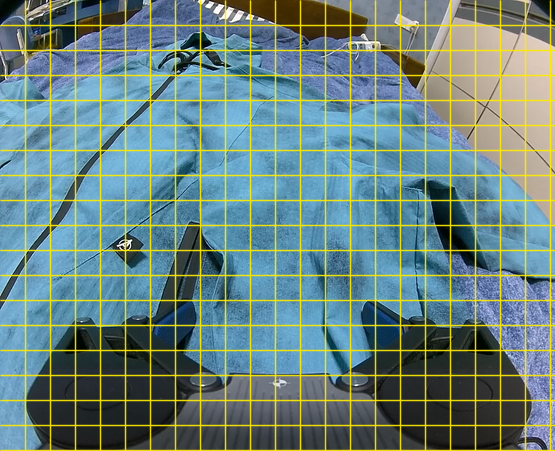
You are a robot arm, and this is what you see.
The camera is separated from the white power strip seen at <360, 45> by 1000 millimeters.
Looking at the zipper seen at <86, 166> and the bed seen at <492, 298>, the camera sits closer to the bed.
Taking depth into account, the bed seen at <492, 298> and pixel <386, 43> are 1981 millimeters apart.
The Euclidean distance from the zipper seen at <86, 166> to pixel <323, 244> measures 256 millimeters.
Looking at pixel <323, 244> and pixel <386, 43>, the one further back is pixel <386, 43>.
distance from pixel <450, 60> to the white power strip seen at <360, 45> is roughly 810 millimeters
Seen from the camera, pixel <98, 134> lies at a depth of 258 millimeters.
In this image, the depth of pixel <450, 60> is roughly 1155 millimeters.
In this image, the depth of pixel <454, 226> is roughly 213 millimeters.
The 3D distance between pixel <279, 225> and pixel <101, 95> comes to 431 millimeters.
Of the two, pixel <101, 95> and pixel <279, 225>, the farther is pixel <101, 95>.
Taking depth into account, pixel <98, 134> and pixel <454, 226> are 436 millimeters apart.
